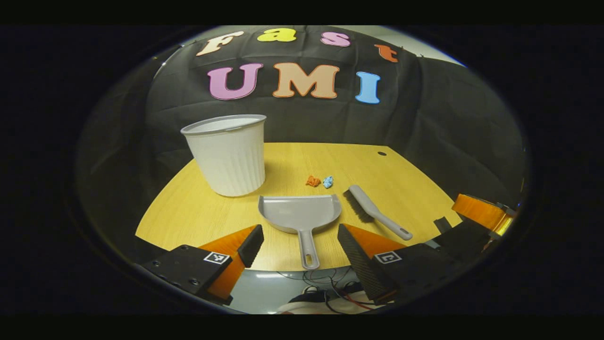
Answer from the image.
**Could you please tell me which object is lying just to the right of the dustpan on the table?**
A brush is lying just to the right of the dustpan.

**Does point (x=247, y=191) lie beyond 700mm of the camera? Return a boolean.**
False

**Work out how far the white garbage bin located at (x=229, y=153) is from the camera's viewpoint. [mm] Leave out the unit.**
266

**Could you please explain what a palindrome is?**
A palindrome is a word or phrase that reads the same forwards and backwards, such as "level".

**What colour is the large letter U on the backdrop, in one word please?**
Pink

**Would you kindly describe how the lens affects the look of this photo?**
Wide fisheye distortion with dark edges

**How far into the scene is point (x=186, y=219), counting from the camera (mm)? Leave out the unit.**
255

